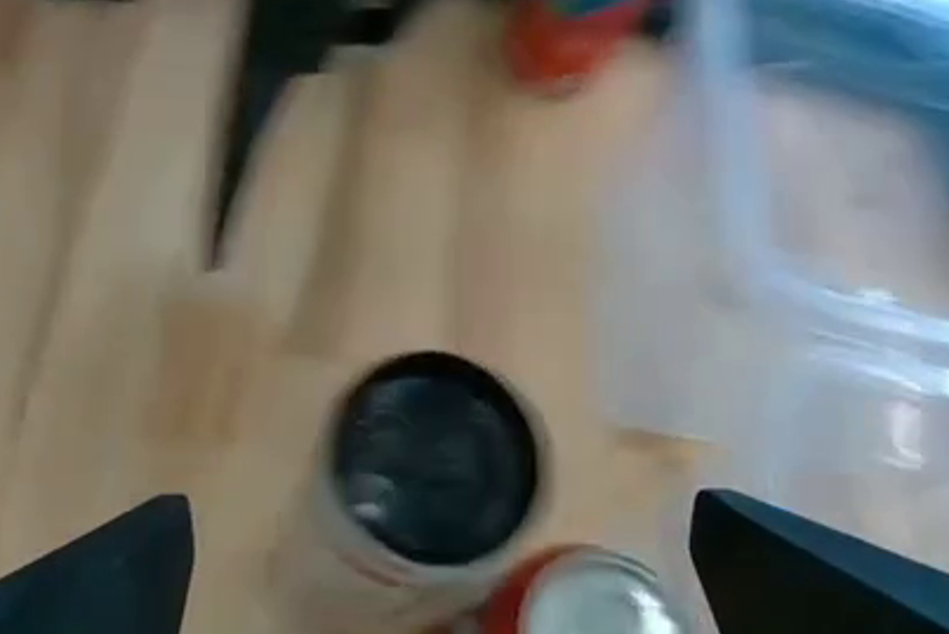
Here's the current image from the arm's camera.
Aligning the fingers with the red-orange Fanta can at (x=573, y=20), as seen in the wrist camera, takes a vertical move of 107 mm up.
Horizontally, the red-orange Fanta can at (x=573, y=20) is offset from the gripper to the right.
